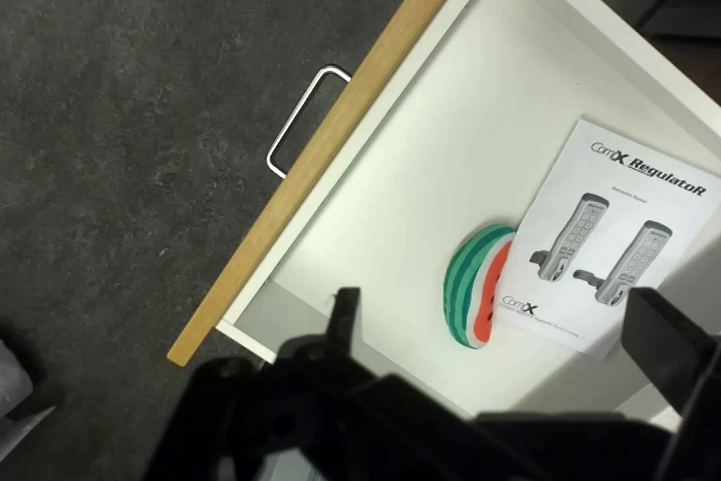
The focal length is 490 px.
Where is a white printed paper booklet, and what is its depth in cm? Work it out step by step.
Position in the image: (605, 241)
Opposite edges: (553, 339), (656, 150)
Size in pixels = √((656 - 553)² + (339 - 150)²) = 215 px
True size ≈ 21.2 cm
Depth = focal length × true size / size in pixels = 490 × 21.2 / 215 = 48.3 cm
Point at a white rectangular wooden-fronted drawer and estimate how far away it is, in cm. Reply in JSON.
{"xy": [401, 180], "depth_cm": 46.6}
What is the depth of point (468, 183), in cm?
45.7
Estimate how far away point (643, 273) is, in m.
0.469
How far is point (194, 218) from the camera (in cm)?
141.3
